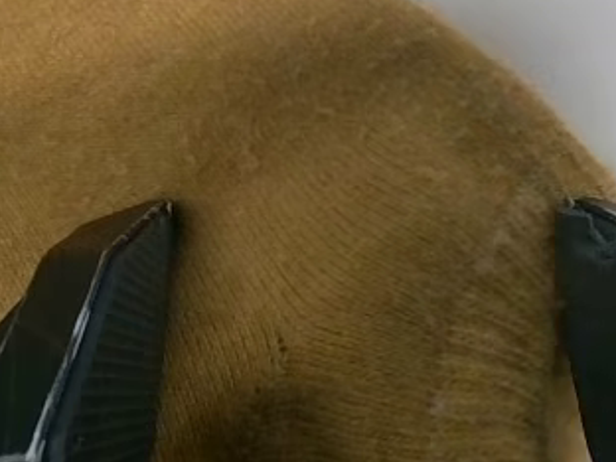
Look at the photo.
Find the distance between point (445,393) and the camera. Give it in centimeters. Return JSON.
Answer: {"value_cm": 8.8}
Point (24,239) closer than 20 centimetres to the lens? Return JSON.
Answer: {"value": true}
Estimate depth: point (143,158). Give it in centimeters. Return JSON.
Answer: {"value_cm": 10.1}
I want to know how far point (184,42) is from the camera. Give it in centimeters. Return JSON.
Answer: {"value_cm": 10.4}
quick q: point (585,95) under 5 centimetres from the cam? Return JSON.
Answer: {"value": false}
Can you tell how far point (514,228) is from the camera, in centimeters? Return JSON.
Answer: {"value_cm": 9.5}
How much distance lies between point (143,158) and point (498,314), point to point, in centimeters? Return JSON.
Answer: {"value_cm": 4.9}
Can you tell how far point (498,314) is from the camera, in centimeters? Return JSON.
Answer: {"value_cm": 9.2}
